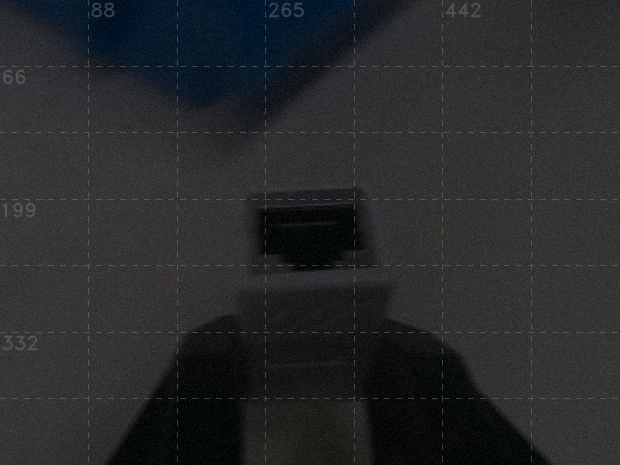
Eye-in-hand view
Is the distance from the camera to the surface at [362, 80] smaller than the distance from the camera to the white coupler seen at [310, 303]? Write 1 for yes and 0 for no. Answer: 0
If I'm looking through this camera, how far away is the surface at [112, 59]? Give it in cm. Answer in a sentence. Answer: The estimated depth of the surface at [112, 59] from the camera is 16 centimetres.
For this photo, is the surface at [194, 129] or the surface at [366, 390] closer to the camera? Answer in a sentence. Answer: Comparing the surface at [194, 129] with the surface at [366, 390], the nearer to the camera is the surface at [366, 390].
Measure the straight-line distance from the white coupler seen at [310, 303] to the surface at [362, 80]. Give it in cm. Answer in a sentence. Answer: The white coupler seen at [310, 303] and the surface at [362, 80] are 11 centimetres apart.
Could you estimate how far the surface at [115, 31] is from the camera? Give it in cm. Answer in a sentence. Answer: Along the camera's viewing axis, the surface at [115, 31] is 16 centimetres out.
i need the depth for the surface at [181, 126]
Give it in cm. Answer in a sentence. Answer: The distance between the lens and the surface at [181, 126] is 16 centimetres.
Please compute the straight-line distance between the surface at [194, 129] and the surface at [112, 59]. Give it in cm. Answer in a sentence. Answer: As the crow flies, the surface at [194, 129] to the surface at [112, 59] is 3 centimetres.
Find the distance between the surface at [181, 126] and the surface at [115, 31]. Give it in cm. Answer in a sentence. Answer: The direct distance between the surface at [181, 126] and the surface at [115, 31] works out to 3 centimetres.
